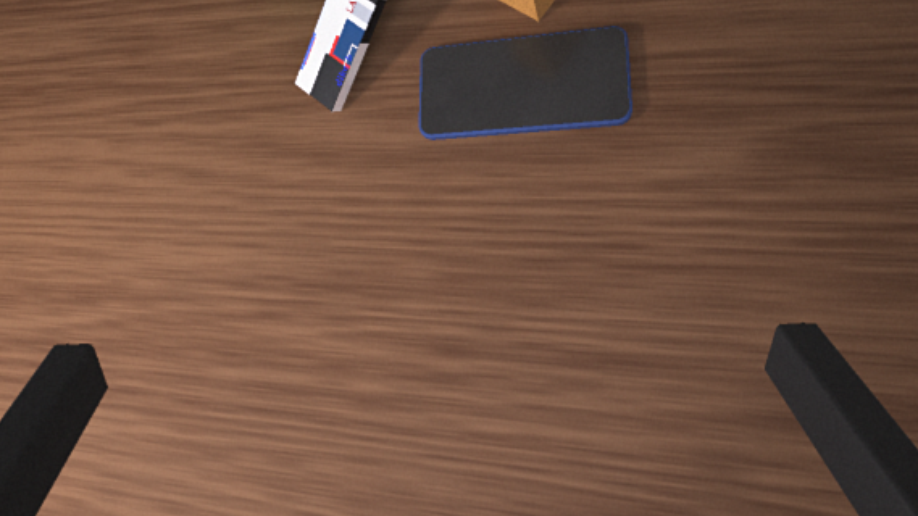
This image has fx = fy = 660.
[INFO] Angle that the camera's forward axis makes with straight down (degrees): 16
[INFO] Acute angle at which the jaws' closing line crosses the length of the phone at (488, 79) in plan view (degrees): 3
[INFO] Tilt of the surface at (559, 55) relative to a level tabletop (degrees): 0
